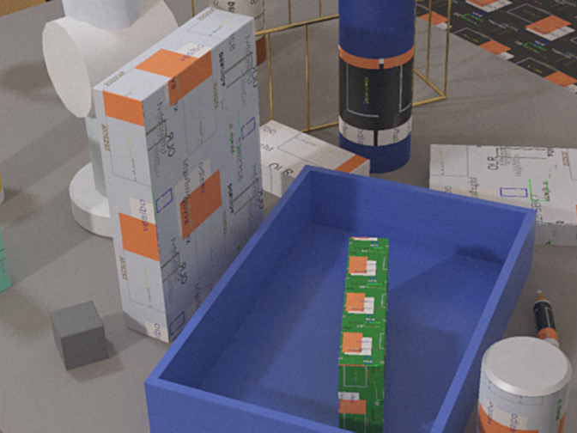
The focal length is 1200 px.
1. Estimate depth: the book @ [550, 185].
Options: 4.5 feet | 1.1 feet | 2.2 feet
4.5 feet
2. Which is at less depth: the surface at [179, 388] or the surface at [456, 208]?
Options: the surface at [456, 208] | the surface at [179, 388]
the surface at [179, 388]
3. distance camera the surface at [317, 218]
Options: 9.1 feet | 4.5 feet | 18.5 feet | 37.8 feet
4.5 feet
4. If I'm looking through this camera, how far away is the surface at [109, 253]?
Options: 7.3 feet | 1.6 feet | 2.6 feet | 4.4 feet
4.4 feet
5. How far is it from the book @ [550, 185] over to the surface at [536, 344]?
Options: 0.6 feet | 1.3 feet
1.3 feet
